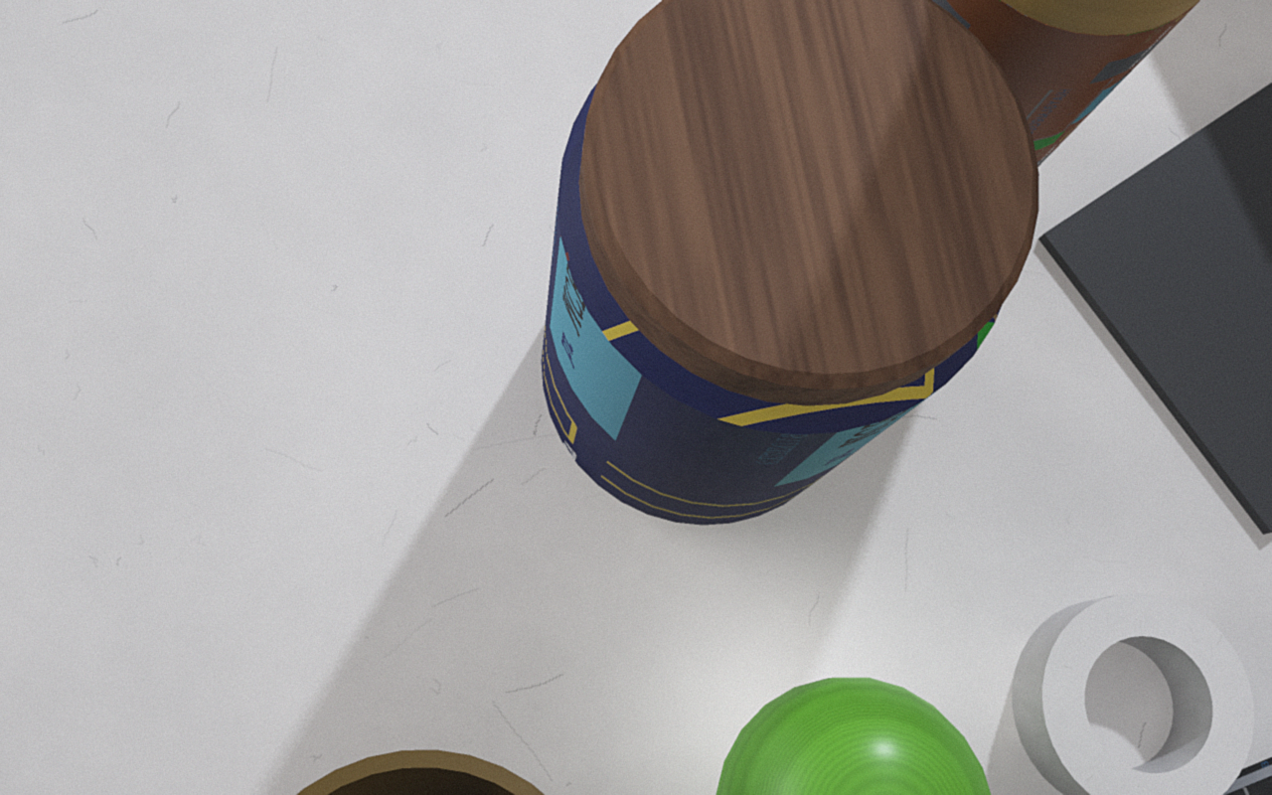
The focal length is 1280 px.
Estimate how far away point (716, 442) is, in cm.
23.0
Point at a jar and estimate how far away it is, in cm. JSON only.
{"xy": [776, 243], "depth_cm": 20.2}
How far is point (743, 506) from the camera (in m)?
0.292
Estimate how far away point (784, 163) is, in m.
0.205
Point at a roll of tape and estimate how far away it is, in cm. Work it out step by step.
Pixel: (1189, 674)
Opposite edges: (1012, 694), (1251, 694)
Span in the image = 1251 - 1012 = 239 px
Real span ≈ 5.6 cm
Depth = focal length × real span / span in the image = 1280 × 5.6 / 239 = 30.0 cm
